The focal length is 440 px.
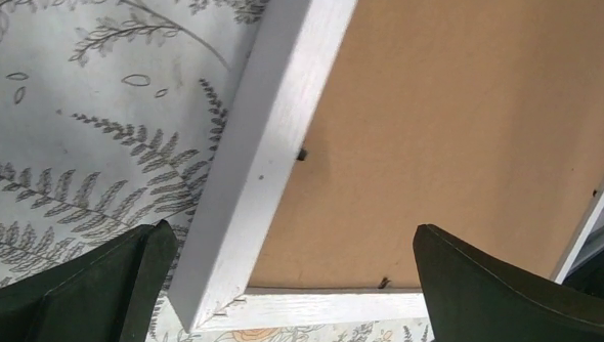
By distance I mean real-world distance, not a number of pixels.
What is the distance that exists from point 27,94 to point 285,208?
95 mm

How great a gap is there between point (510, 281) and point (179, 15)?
0.123 metres

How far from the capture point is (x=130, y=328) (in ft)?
0.381

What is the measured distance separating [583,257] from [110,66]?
0.492 m

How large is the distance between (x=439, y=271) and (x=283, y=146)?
0.067 meters

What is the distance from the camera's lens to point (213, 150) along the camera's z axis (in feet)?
0.557

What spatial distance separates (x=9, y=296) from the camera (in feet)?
0.269

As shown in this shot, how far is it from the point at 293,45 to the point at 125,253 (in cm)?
8.2

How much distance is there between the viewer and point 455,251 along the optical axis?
113 mm

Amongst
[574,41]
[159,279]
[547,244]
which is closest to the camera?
[159,279]

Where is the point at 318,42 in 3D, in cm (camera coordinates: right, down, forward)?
(0.6, -4.3, 14.8)

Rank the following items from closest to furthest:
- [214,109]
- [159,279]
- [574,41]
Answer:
1. [159,279]
2. [214,109]
3. [574,41]

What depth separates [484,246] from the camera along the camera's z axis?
27.9 centimetres

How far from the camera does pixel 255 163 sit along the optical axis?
0.151 meters

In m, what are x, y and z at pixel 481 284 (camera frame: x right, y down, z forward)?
(0.039, 0.025, 0.096)

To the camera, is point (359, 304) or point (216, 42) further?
point (359, 304)

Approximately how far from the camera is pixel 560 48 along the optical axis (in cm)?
24.2

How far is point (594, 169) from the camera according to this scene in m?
0.333

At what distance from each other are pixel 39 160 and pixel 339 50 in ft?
0.350

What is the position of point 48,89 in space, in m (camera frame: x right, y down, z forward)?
(-0.076, -0.024, 0.130)

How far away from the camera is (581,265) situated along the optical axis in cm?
46.2

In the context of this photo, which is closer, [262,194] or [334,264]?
[262,194]

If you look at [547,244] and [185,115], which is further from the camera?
[547,244]
